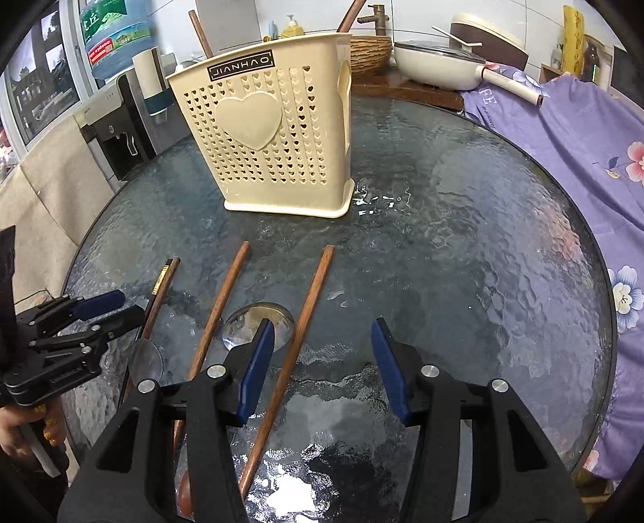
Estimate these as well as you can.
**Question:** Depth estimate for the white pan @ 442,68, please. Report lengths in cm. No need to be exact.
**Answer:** Approx. 44 cm.

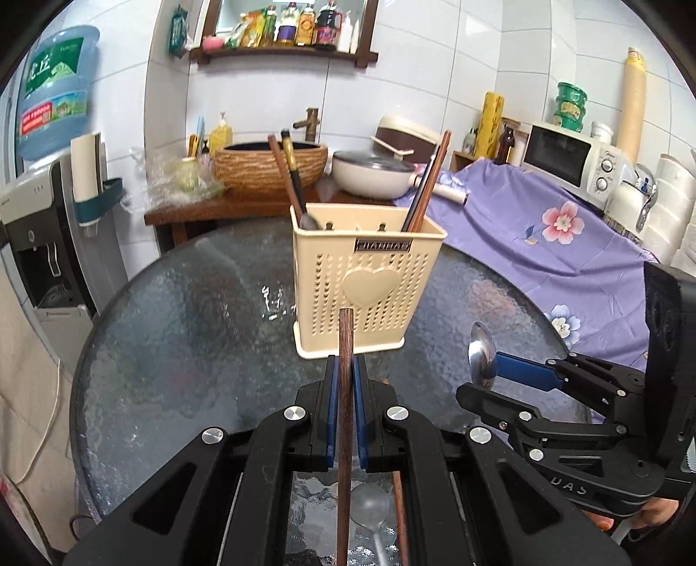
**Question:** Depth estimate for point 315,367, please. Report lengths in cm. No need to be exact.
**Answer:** Approx. 29 cm.

